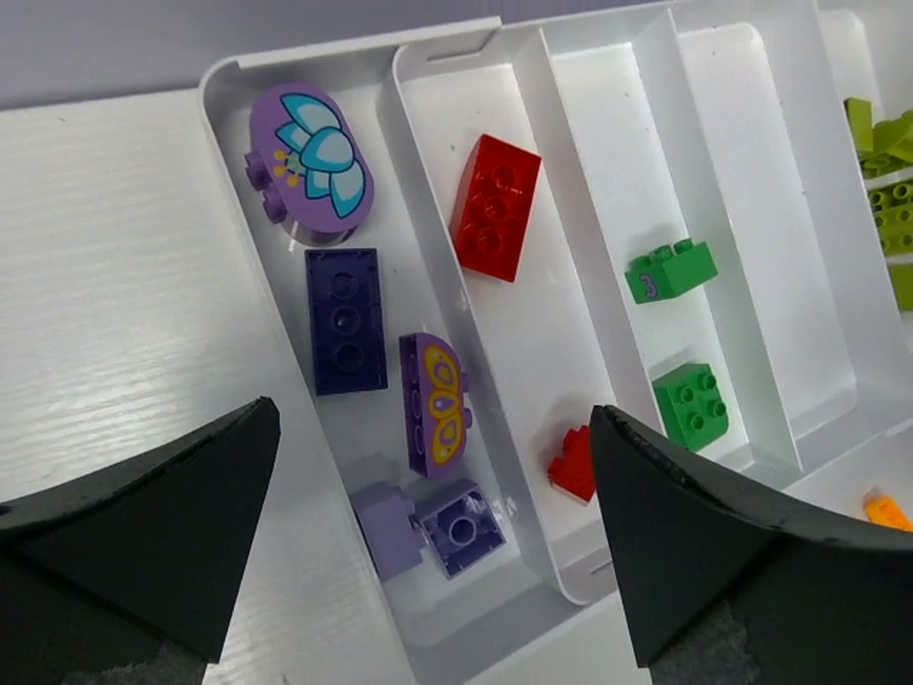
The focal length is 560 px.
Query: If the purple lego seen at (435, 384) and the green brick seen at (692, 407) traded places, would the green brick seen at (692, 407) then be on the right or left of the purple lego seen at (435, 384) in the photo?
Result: Left
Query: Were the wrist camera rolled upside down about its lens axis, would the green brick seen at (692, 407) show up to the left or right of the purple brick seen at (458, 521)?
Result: Left
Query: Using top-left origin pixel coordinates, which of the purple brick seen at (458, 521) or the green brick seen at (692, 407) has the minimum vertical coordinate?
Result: The green brick
